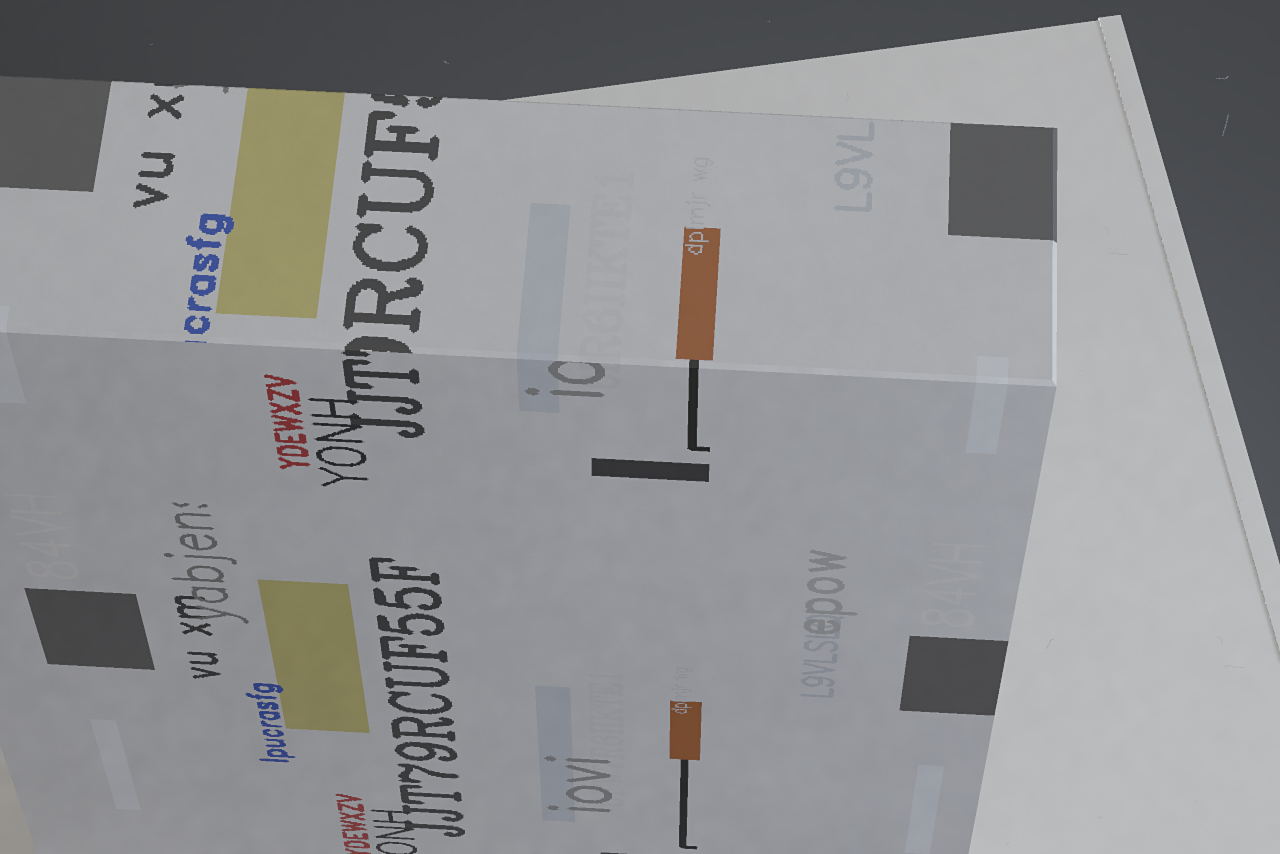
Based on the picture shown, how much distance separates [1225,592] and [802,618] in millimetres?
262

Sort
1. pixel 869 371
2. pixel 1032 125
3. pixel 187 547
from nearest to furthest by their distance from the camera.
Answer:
pixel 869 371 → pixel 187 547 → pixel 1032 125

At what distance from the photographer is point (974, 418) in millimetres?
612

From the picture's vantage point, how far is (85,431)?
634 mm

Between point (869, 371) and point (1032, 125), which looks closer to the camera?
point (869, 371)

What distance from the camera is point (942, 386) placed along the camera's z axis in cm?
60.4

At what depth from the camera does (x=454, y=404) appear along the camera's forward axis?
61.8 centimetres

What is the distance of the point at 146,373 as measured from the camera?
0.616 metres

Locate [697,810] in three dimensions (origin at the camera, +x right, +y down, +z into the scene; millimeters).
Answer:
(12, 79, 753)

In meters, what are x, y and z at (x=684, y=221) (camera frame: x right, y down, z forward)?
(0.008, -0.035, 0.617)

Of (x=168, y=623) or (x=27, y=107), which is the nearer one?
(x=27, y=107)

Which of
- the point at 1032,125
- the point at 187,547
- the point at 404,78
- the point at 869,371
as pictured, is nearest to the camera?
the point at 869,371

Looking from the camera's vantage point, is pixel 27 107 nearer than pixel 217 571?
Yes

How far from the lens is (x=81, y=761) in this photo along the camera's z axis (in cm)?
75.1

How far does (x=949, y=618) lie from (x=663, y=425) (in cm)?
8.4

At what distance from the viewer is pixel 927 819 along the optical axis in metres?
0.750

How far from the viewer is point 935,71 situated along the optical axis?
995mm

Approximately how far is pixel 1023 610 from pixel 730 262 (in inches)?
12.45

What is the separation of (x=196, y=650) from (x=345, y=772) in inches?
2.27

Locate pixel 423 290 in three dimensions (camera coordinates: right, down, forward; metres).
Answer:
(-0.036, -0.023, 0.610)

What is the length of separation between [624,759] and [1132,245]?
0.291 metres

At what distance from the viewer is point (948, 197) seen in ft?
2.034

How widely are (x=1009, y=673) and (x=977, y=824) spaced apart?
4.2 centimetres
